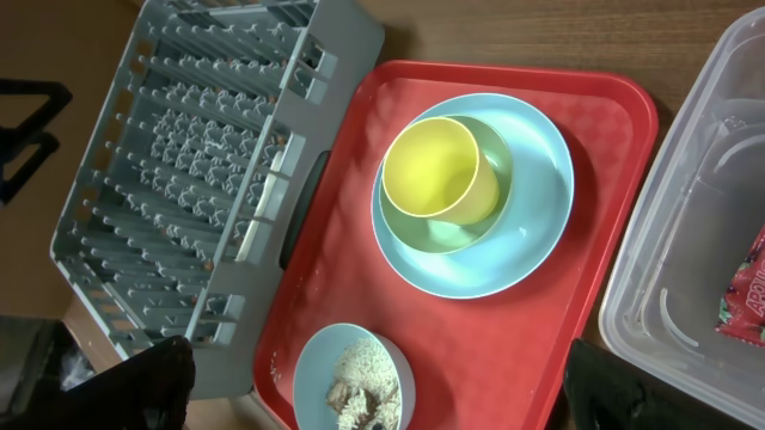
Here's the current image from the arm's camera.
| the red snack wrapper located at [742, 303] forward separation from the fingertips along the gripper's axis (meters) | 0.114 |
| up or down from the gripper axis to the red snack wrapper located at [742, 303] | down |
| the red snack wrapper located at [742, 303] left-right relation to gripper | right |
